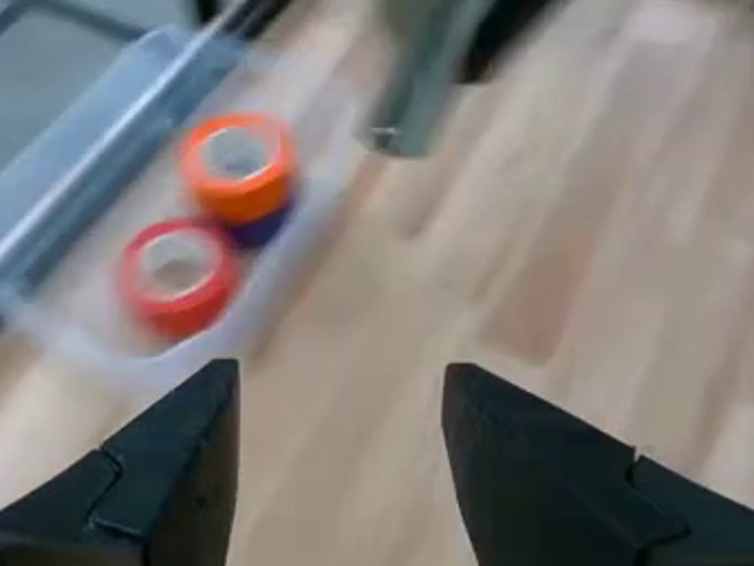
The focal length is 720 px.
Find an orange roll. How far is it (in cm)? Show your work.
Position in the image: (239, 148)
Edges: (181, 168), (294, 168)
Span in pixels = 294 - 181 = 113 px
True span: about 6.2 cm
Distance = focal length * true span / span in pixels = 720 * 6.2 / 113 = 39.5 cm
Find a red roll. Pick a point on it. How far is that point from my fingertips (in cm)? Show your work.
Where the fingertips would meet: at (351, 408), depth: about 11.0 cm
Red roll: at (179, 263), depth: about 41.3 cm
Forward = object depth - fingertip depth = 41.3 - 11.0 = 30.3 cm
Right of the fingertips: about -7.1 cm
Down from the fingertips: about -3.1 cm
Straight-line distance = sqrt(forward^2 + right^2 + down^2) = sqrt(30.3^2 + (-7.1)^2 + (-3.1)^2) = 31.3 cm
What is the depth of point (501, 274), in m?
0.41
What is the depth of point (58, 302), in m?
0.41
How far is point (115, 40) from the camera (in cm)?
191.1
